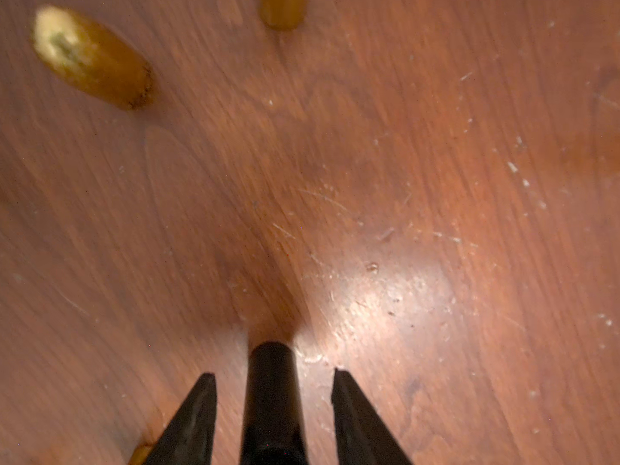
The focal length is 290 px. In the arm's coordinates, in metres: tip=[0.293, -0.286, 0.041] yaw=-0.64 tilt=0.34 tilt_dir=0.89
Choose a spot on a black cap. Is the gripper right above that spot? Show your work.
Black cap: at (270, 399)
Going straight down, the gripper lands at: (277, 354)
Offset right in the image ≈ -0.002 m
Offset up in the image ≈ -0.005 m
Image right, in the arm's axes = (cos(yaw), sin(yaw)) = (cos(-0.64), sin(-0.64)) = (0.802, -0.597)
Image up, in the arm's axes = (-sin(yaw), cos(yaw)) = (0.597, 0.802)
Move = offset right × image right + offset up × image up = -0.002 × (0.802, -0.597) + (-0.005) × (0.597, 0.802) = (-0.005, -0.003) m
Target = tip + move = (0.293, -0.286) + (-0.005, -0.003) = (0.288, -0.289) m
Distance to move = √((-0.005)² + (-0.003)²) = 0.006 m
Lined up (within 0.02 m)? 0.006 < 0.02, so yes
